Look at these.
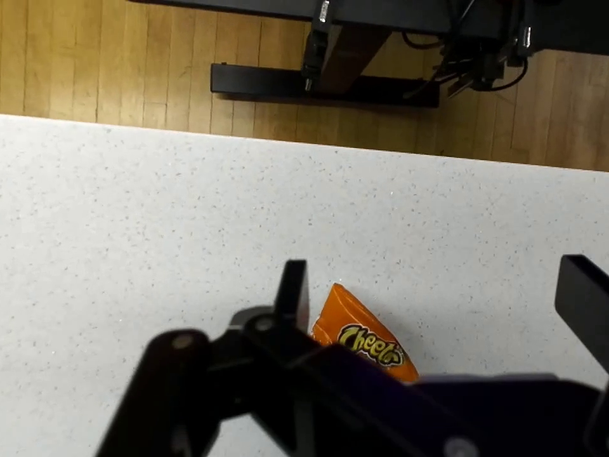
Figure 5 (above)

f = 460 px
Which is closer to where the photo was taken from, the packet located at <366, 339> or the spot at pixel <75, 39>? I'd say the packet located at <366, 339>.
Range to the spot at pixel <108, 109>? That's 128.8 centimetres.
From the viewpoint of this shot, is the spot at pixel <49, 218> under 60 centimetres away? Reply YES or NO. YES
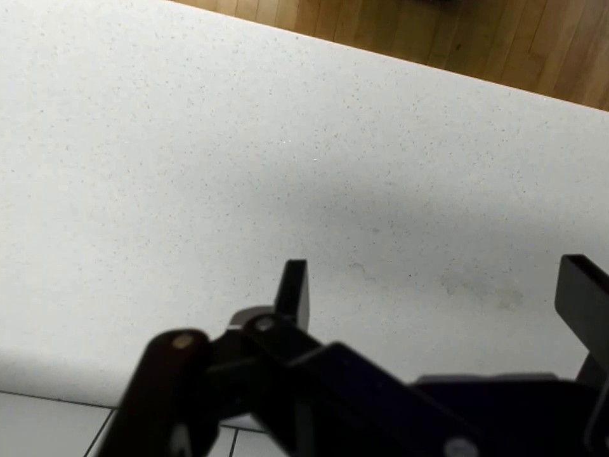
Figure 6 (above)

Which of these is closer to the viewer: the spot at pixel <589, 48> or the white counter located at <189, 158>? That's the white counter located at <189, 158>.
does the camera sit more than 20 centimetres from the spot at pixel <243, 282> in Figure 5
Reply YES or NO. YES
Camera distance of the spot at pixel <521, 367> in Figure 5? Looks like 48.8 centimetres.
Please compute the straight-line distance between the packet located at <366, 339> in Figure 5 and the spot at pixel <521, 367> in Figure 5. It comes to 19.5 centimetres.
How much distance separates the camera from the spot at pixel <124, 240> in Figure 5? 45.3 centimetres.
